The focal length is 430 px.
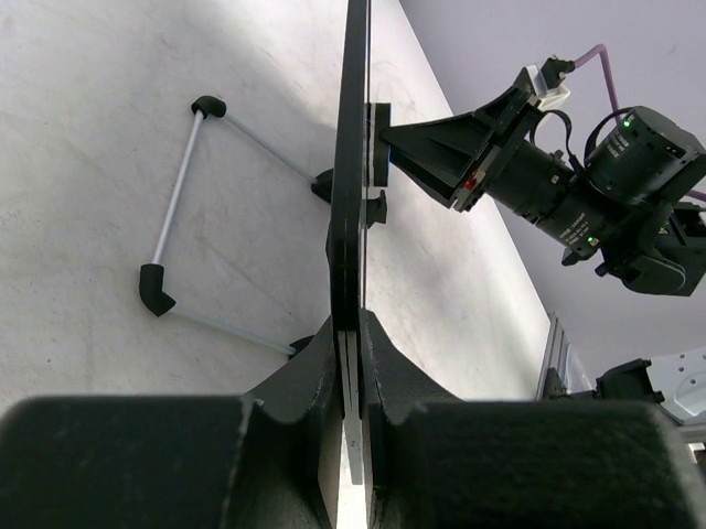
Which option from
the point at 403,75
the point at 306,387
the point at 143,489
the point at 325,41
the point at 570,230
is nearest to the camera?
the point at 143,489

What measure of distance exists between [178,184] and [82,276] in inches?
3.02

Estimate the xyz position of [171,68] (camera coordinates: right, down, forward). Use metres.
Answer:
(-0.115, -0.127, 0.269)

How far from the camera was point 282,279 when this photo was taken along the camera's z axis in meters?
0.284

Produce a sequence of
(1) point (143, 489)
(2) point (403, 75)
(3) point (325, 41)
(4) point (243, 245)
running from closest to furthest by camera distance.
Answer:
(1) point (143, 489), (4) point (243, 245), (3) point (325, 41), (2) point (403, 75)

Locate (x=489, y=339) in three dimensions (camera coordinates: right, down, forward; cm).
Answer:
(17.2, 8.8, 55.5)

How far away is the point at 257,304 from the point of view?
0.259m

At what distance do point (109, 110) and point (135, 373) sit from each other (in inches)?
5.38

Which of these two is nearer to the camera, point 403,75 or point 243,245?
point 243,245

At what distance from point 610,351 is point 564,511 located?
3.276 feet

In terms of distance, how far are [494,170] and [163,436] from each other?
1.179ft

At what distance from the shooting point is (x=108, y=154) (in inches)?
8.45

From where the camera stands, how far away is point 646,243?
342mm

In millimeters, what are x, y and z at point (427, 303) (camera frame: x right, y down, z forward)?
(74, 33, 444)

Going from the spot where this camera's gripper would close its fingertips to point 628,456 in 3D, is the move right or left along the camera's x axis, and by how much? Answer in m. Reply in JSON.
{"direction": "right", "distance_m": 0.021}

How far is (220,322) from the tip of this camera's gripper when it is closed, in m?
0.110

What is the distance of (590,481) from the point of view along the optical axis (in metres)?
0.029

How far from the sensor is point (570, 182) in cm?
35.7

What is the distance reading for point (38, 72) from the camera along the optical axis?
20.1 centimetres

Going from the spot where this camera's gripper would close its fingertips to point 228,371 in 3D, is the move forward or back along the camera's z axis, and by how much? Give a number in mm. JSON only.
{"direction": "forward", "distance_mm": 78}

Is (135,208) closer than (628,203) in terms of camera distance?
Yes

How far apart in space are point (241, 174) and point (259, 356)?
0.121 m

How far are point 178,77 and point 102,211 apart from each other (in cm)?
11.6

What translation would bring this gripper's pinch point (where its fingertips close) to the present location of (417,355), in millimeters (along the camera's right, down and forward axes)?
(58, 59, 241)

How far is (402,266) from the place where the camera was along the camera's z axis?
427 millimetres

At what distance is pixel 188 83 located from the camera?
276 millimetres
